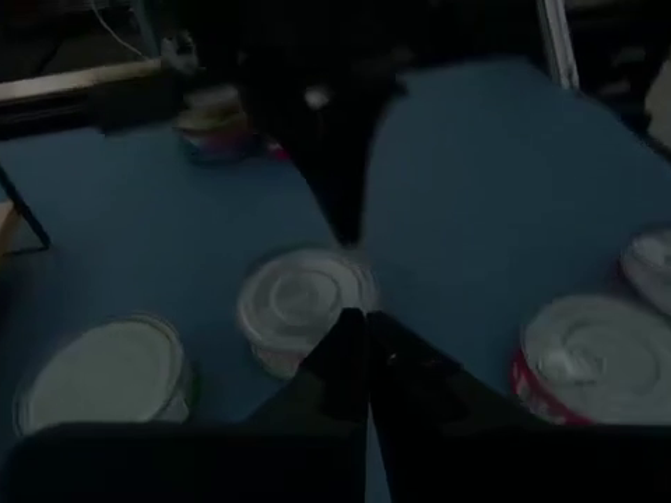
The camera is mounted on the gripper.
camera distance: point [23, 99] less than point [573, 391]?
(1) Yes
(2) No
2
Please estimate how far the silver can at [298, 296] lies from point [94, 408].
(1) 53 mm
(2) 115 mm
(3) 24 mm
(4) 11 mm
2
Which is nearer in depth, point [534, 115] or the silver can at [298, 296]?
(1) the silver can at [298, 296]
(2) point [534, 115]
1
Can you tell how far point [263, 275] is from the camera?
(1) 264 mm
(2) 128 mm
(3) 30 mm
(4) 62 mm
1
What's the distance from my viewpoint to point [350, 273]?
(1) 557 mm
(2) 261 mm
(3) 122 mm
2
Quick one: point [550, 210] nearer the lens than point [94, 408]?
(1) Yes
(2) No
2
